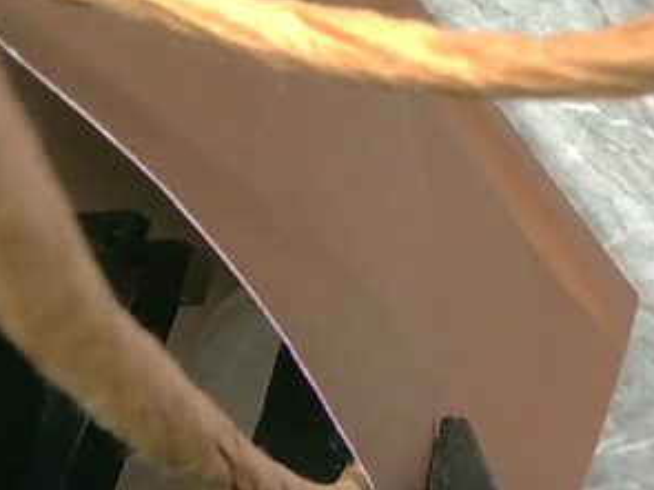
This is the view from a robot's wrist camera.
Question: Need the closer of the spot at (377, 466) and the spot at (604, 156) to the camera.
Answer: the spot at (377, 466)

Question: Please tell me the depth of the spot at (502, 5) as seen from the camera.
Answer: 384 mm

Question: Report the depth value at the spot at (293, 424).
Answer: 140 mm

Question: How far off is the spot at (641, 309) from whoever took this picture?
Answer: 378 mm

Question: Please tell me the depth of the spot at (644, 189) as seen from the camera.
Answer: 380 mm

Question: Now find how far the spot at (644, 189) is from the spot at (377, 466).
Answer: 309 mm

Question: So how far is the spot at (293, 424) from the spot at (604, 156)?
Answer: 281 mm

